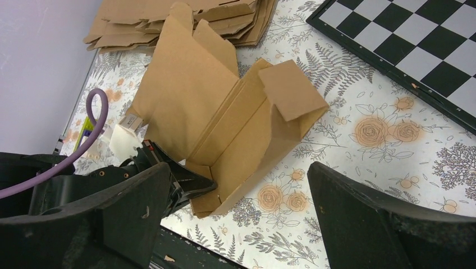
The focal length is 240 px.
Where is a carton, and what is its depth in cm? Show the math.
Location: (228, 121)
Edges: (156, 46), (272, 167)
Size in the image = √((272 − 156)² + (167 − 46)²) = 168 px
True size ≈ 24.6 cm
Distance from the camera = focal length × true size ÷ size in the image = 240 × 24.6 ÷ 168 = 35.1 cm
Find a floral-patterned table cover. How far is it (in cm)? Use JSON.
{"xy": [382, 137], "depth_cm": 32.4}
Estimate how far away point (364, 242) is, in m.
0.08
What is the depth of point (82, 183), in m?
0.21
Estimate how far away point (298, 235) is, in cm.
33.9
